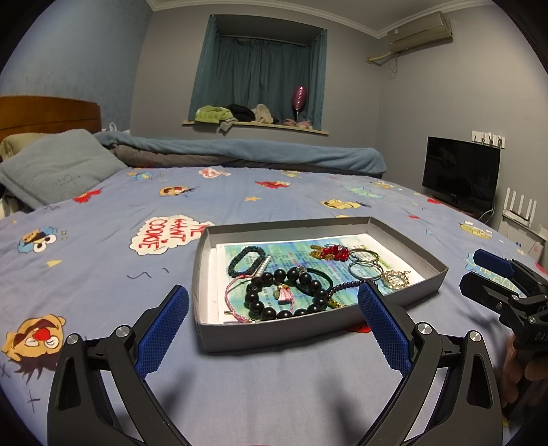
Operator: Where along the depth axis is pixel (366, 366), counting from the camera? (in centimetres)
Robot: 13.1 centimetres
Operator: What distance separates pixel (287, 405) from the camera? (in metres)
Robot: 0.105 metres
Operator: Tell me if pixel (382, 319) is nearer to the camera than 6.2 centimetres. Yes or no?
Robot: no
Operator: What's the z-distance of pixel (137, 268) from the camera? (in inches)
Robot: 9.0 inches
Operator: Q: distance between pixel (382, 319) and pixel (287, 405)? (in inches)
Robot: 3.6 inches
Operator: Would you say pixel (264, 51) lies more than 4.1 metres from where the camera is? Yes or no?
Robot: no
